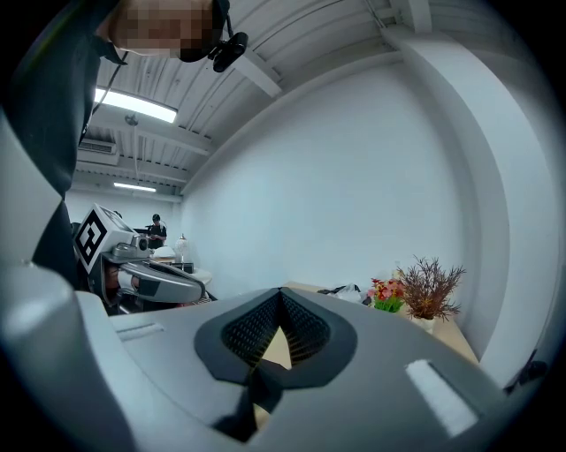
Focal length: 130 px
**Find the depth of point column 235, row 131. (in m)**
1.55 m

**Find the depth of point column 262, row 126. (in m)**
1.39 m

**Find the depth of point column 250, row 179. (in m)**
1.45 m

